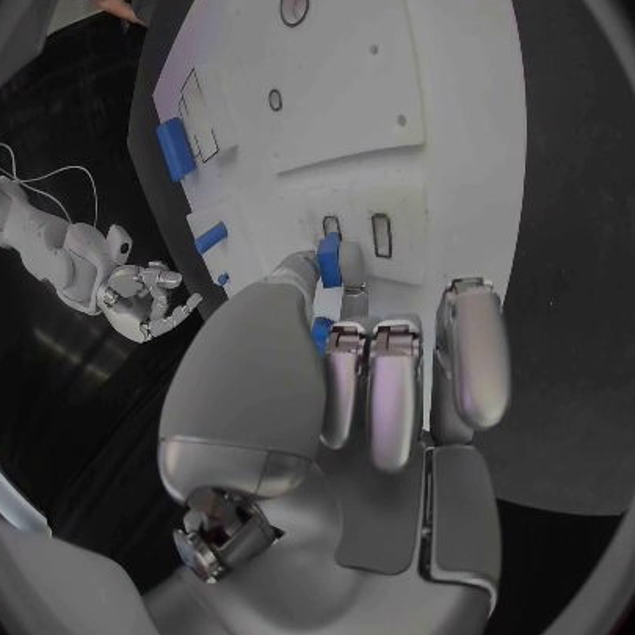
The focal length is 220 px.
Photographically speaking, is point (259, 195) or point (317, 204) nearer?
point (317, 204)

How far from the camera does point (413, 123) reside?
0.077 meters

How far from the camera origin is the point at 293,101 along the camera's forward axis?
0.337 ft

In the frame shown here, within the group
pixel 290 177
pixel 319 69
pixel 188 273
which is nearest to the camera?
pixel 319 69

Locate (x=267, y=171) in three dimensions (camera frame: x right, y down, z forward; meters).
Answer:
(-0.042, -0.096, 0.157)

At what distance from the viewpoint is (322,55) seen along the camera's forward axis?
0.078 metres

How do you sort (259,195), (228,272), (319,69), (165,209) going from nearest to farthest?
(319,69) < (259,195) < (228,272) < (165,209)

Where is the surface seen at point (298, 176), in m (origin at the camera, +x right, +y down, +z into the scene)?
(-0.014, -0.083, 0.143)

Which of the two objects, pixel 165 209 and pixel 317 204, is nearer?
pixel 317 204

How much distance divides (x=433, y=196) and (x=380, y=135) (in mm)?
39

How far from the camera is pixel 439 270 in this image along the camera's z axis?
118 mm

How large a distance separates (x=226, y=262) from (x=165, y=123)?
0.535 feet

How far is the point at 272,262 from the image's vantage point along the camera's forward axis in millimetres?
221

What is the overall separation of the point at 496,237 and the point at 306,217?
0.124 m

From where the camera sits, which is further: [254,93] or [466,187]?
[254,93]

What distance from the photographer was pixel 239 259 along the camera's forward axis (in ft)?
0.788

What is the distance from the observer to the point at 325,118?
0.327ft

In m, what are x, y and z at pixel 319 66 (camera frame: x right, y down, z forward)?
(0.002, -0.107, 0.083)

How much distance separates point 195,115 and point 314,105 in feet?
0.432

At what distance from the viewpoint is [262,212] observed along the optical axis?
188 millimetres

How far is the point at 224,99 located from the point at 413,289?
0.199m

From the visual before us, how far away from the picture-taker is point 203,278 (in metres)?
0.422

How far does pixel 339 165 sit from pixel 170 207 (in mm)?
409
